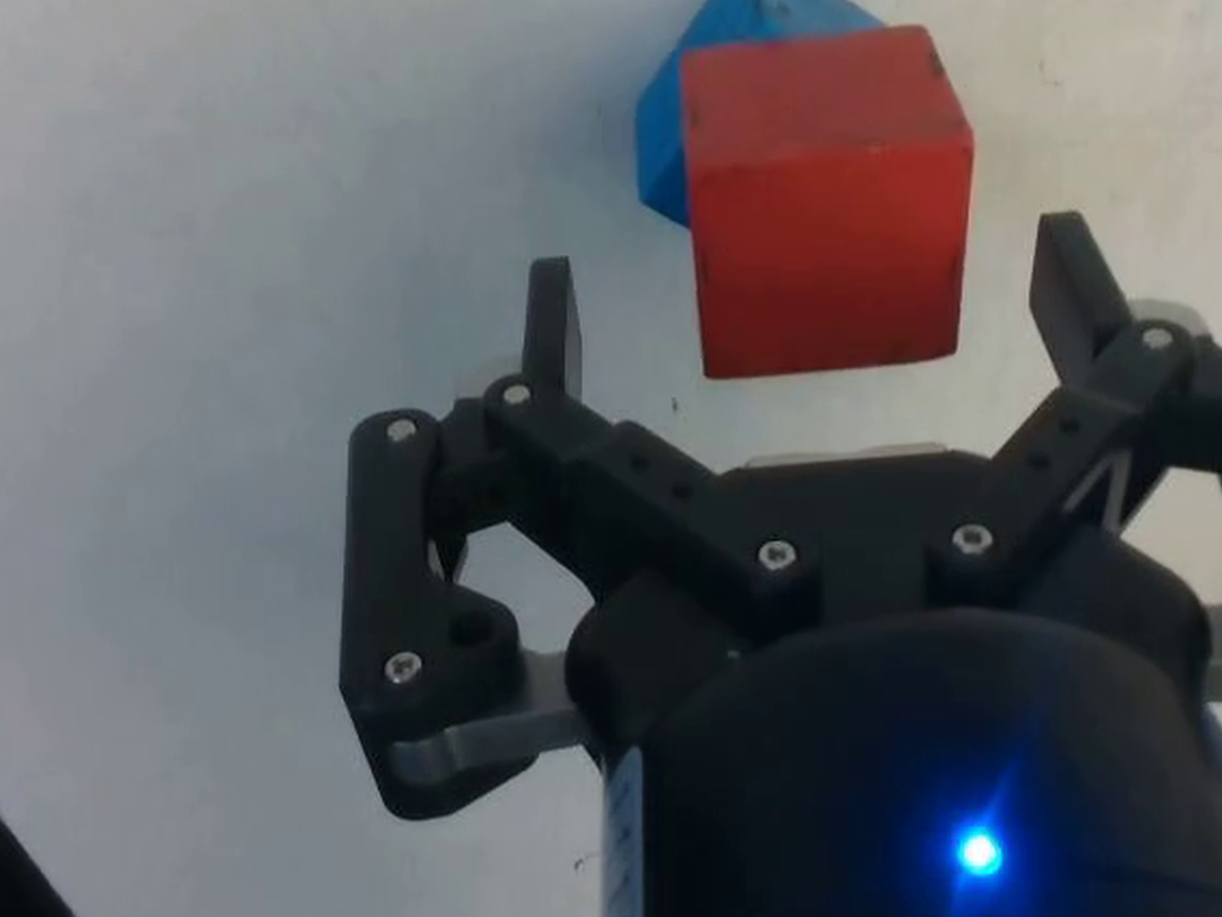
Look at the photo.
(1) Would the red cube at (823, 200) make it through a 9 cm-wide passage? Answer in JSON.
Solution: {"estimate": true}
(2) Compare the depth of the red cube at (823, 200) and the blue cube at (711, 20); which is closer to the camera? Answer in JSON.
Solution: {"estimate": "red cube"}
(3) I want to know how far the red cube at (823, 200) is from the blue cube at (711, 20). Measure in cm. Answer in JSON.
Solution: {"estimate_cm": 9.0}
